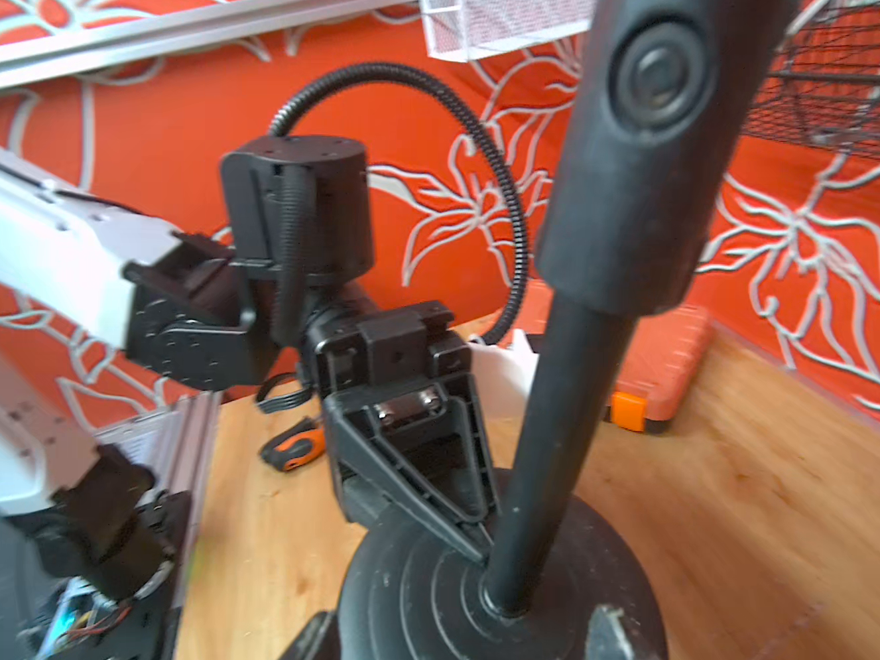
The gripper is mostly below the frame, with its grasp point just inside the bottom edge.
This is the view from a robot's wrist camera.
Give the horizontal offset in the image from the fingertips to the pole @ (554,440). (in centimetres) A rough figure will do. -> Close to 2 centimeters to the right.
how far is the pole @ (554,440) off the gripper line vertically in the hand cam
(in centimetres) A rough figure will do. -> It's 3 centimeters up.
